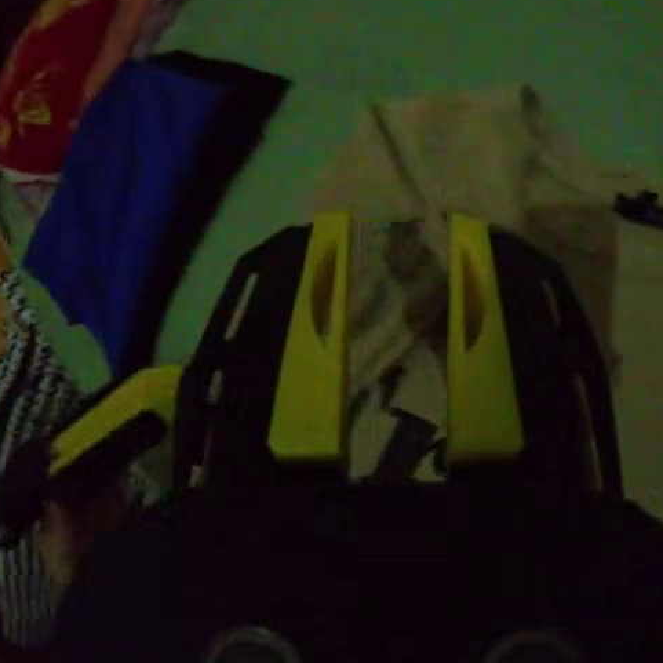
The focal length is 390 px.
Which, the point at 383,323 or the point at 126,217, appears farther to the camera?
the point at 126,217

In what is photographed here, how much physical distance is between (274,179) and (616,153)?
254mm

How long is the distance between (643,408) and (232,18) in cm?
52.9

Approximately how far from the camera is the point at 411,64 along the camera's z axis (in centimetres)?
23.8

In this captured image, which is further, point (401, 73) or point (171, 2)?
point (171, 2)

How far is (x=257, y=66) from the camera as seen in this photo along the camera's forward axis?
1.037 feet

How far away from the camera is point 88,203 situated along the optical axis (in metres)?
0.359

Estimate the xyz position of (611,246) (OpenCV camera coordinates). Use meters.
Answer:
(0.159, -0.042, 0.178)

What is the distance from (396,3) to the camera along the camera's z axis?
0.244 meters

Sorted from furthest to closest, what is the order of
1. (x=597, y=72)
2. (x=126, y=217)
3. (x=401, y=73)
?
(x=126, y=217) > (x=401, y=73) > (x=597, y=72)

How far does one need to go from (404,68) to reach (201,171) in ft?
0.619

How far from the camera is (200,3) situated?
381mm

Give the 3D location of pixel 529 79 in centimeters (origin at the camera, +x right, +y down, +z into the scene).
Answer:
(13.1, -16.6, 19.7)

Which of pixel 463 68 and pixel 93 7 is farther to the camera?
pixel 93 7

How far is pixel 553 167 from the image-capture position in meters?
0.191

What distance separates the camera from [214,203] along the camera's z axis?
0.329 metres

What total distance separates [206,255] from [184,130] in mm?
111

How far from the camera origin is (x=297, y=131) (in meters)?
0.287

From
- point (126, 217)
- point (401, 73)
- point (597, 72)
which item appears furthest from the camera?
point (126, 217)

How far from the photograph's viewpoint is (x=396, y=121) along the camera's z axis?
0.237m

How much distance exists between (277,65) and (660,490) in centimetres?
44.7

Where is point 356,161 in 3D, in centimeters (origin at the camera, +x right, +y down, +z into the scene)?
(1.5, -11.8, 25.4)

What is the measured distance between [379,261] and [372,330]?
0.145 ft
